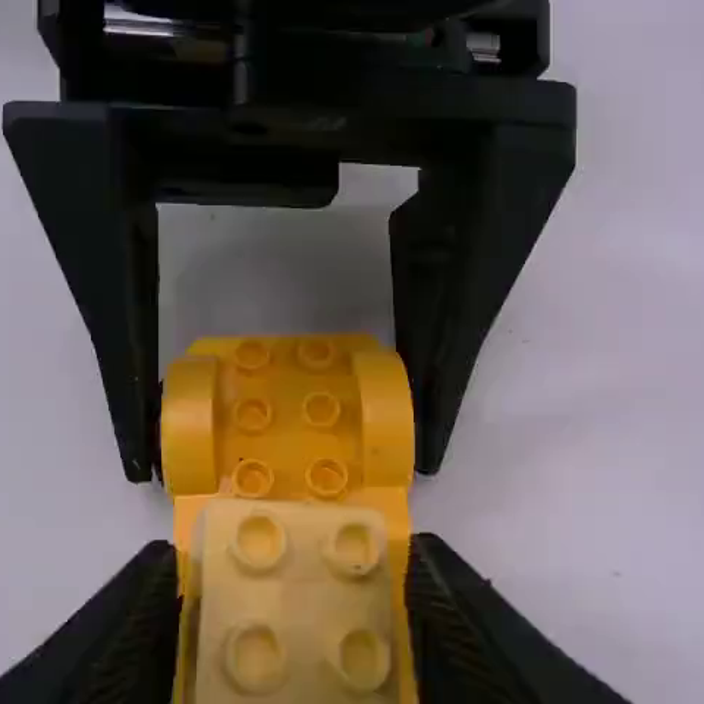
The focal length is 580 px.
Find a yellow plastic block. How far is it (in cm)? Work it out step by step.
Position in the image: (288, 622)
Endpoints: (185, 601), (390, 601)
Apparent size = 390 - 185 = 205 px
Real size: about 3.4 cm
Distance = focal length * real size / apparent size = 580 * 3.4 / 205 = 9.6 cm
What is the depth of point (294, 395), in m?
0.131
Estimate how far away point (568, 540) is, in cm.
14.3
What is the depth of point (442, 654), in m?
0.077
